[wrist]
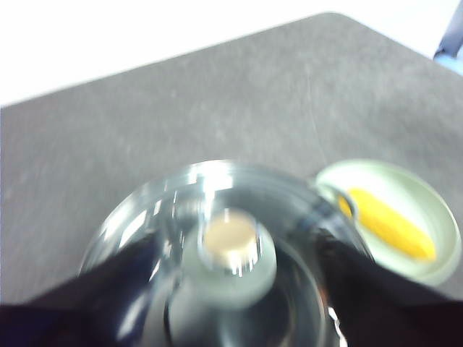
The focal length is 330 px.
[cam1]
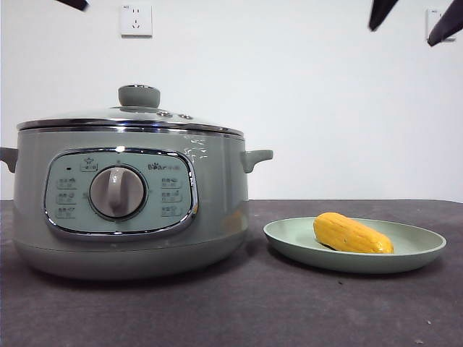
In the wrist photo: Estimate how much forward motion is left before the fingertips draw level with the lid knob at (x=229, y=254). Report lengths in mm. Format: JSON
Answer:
{"value_mm": 70}
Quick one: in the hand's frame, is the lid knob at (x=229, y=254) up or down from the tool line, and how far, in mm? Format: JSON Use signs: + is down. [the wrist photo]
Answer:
{"down_mm": 54}
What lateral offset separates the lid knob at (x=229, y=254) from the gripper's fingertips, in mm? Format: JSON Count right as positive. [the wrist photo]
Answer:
{"right_mm": -5}
